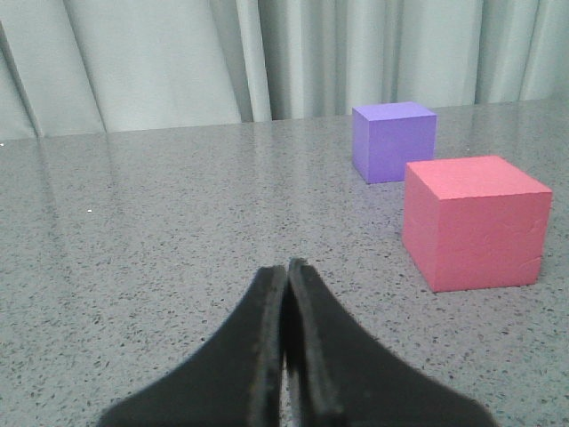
quick q: the spot at (x=461, y=253) under 100 mm from the cam?
Answer: no
What distance separates the spot at (x=161, y=96) from the camera?
Answer: about 620 mm
For the spot at (x=231, y=132) and the spot at (x=291, y=211), which is farther from the camera?
Answer: the spot at (x=231, y=132)
how far apart the spot at (x=205, y=14) and the spot at (x=461, y=253)
Answer: about 475 mm
Distance, the spot at (x=181, y=113) to the spot at (x=291, y=211)?
Answer: about 339 mm
Let me know the depth of the spot at (x=423, y=365).
Answer: about 202 mm
What is the distance between the camera and the spot at (x=205, y=14)?
Answer: about 577 mm
